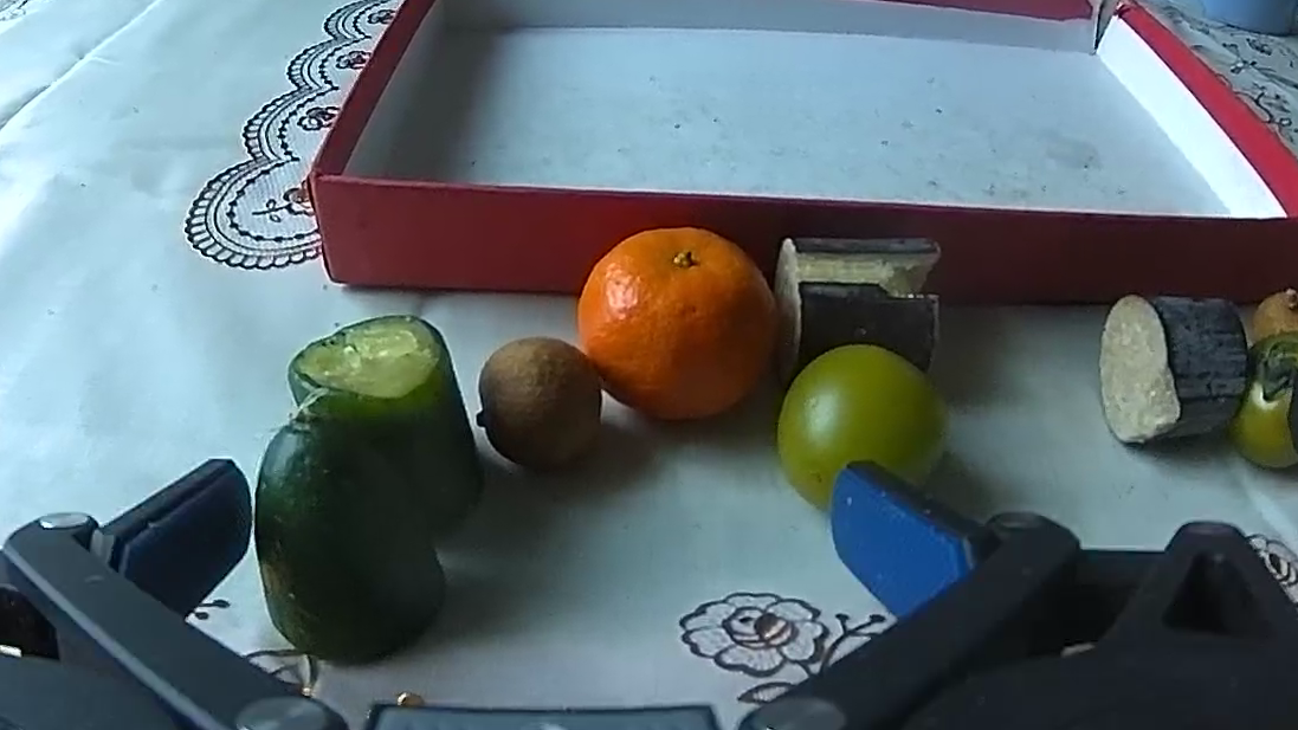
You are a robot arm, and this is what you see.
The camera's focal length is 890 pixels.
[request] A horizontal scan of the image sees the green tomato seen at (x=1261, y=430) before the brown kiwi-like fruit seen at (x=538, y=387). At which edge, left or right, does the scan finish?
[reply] Left
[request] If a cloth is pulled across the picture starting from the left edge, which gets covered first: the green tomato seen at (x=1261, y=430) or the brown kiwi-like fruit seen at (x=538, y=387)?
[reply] The brown kiwi-like fruit
